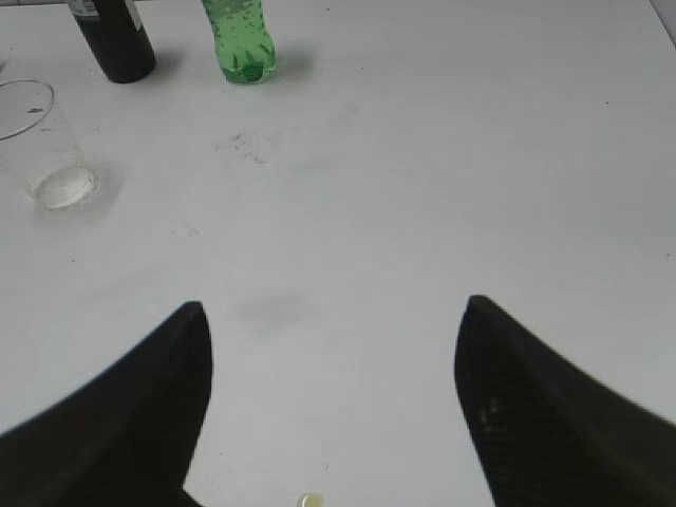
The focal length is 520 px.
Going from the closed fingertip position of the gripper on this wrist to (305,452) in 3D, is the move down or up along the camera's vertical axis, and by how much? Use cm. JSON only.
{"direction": "down", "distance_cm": 10.7}

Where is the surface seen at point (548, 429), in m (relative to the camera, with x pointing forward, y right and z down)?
(0.080, 0.032, 0.030)

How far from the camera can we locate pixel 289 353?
1.170 ft

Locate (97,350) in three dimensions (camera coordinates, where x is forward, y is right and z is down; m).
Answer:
(0.370, -0.172, 0.082)

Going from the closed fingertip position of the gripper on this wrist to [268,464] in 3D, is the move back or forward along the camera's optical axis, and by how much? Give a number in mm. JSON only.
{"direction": "forward", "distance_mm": 194}

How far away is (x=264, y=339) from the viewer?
0.36 metres

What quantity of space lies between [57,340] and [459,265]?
298 millimetres

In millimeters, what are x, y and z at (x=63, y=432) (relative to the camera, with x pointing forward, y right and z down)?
(68, -36, 26)

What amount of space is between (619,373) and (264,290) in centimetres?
24.5

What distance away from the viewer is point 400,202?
0.43m

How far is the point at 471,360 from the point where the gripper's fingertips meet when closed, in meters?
0.03

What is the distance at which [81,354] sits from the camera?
1.210ft

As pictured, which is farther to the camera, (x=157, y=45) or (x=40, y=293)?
(x=157, y=45)

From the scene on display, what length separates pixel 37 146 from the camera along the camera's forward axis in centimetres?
40.8

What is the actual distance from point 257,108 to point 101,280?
22.5cm

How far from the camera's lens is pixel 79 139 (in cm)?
51.4

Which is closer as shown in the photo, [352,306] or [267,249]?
[352,306]

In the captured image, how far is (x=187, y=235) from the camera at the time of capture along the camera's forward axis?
1.402 feet

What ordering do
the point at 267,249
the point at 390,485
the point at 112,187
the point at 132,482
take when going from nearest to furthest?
the point at 132,482 < the point at 390,485 < the point at 267,249 < the point at 112,187

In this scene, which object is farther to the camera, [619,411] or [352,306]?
[352,306]

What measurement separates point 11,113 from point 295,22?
32.3cm

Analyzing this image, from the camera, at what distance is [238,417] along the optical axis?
0.33m

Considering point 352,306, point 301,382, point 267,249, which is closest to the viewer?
point 301,382

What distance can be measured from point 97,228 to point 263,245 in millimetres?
146

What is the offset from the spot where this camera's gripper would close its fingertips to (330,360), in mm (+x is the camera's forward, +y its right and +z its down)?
(229, -6, 60)

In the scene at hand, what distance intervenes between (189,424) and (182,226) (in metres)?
0.35

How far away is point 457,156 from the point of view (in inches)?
18.04
